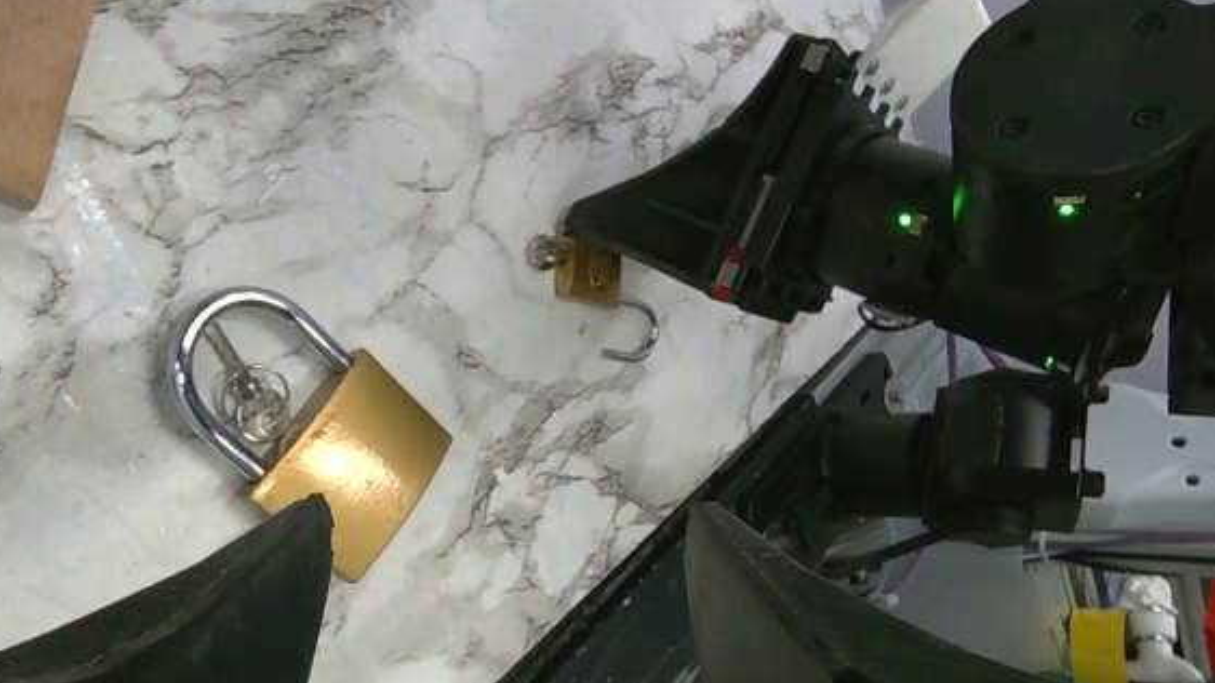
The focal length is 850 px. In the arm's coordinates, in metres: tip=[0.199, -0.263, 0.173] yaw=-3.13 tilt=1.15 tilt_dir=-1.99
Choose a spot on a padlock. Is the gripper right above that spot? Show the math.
Padlock: pixel (362, 444)
Spot straight below the gripper: (177, 517)
Error right in the image ≈ 0.055 m
Error up in the image ≈ 0.024 m
Image right, in the arm's axes = (cos(yaw), sin(yaw)) = (cos(-3.13), sin(-3.13)) = (-1.000, -0.012)
Image up, in the arm's axes = (-sin(yaw), cos(yaw)) = (0.012, -1.000)
Move = error right × image right + error up × image up = 0.055 × (-1.000, -0.012) + 0.024 × (0.012, -1.000) = (-0.055, -0.025) m
New position = tip + move = (0.199, -0.263) + (-0.055, -0.025) = (0.144, -0.288) m
Distance to move = √((-0.055)² + (-0.025)²) = 0.060 m
Lined up (within 0.02 m)? 0.060 ≥ 0.02, so no
